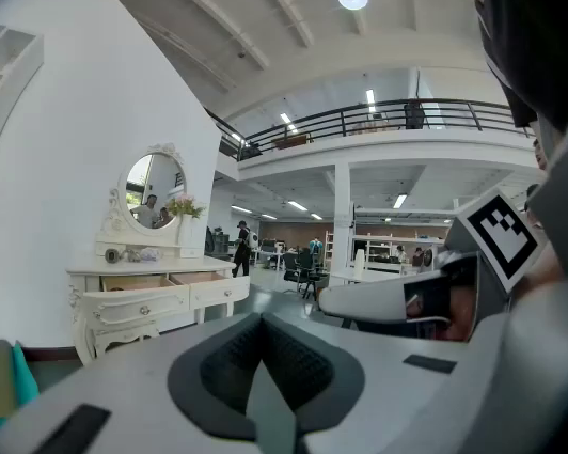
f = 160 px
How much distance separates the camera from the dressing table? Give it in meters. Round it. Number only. 0.4
